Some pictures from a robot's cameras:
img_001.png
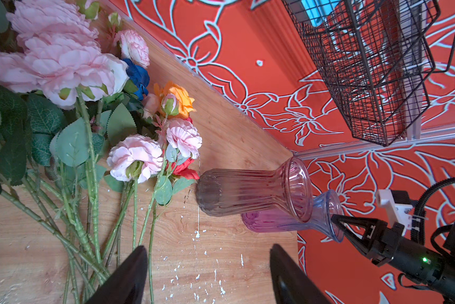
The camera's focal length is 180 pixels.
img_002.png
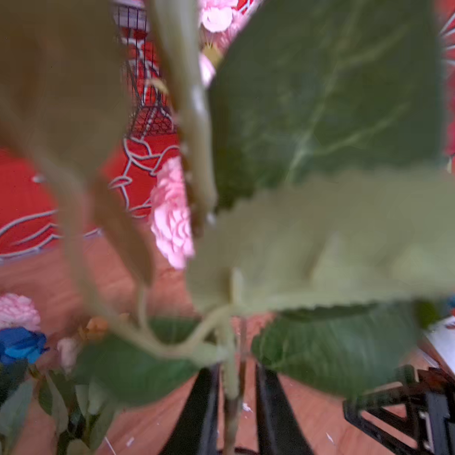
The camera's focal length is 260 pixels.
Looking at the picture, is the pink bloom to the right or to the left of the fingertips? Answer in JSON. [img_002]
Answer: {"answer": "left"}
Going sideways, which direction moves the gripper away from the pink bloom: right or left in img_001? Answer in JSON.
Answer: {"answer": "right"}
